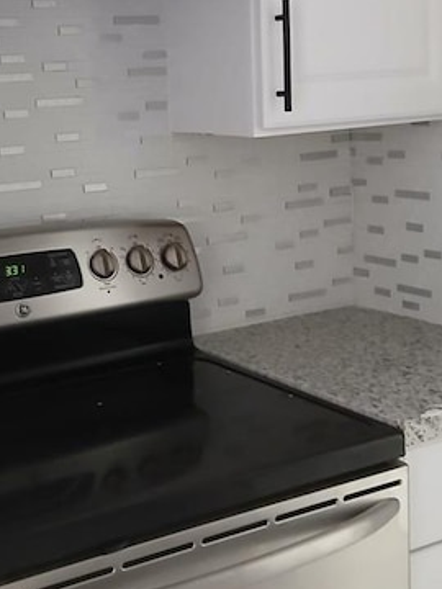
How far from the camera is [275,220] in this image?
2215mm

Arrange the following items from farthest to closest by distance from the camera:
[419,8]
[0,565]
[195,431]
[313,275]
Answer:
[313,275] → [419,8] → [195,431] → [0,565]

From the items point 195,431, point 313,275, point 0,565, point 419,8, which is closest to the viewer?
point 0,565

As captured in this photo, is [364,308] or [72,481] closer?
[72,481]

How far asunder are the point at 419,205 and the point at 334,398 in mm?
588

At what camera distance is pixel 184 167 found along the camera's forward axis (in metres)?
2.08

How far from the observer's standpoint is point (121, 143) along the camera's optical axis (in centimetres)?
199

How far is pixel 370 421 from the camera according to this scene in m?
1.63

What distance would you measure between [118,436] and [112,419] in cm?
8

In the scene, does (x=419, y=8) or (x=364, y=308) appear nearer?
(x=419, y=8)

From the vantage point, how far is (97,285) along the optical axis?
1859mm

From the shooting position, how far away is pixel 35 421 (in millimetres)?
1687

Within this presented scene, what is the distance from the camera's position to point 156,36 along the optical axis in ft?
6.57

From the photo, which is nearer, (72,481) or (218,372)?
(72,481)

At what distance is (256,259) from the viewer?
2.20 metres

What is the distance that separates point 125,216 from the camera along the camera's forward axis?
2.02m

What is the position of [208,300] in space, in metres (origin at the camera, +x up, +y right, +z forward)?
(-0.01, -0.03, 2.15)

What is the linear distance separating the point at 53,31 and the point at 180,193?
0.41 m

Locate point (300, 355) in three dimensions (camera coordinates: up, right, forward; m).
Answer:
(-0.11, 0.14, 1.98)

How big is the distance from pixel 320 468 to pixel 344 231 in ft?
2.99

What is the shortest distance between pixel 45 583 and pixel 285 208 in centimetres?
113

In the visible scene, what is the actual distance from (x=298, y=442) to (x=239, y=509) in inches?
6.2

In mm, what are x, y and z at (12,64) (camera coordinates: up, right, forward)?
(407, -369, 1838)
